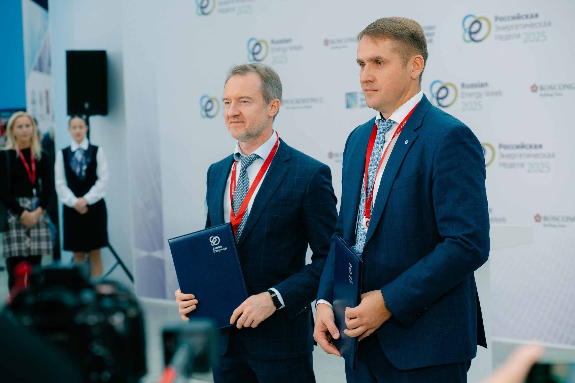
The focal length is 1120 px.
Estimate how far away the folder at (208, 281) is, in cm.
348.2
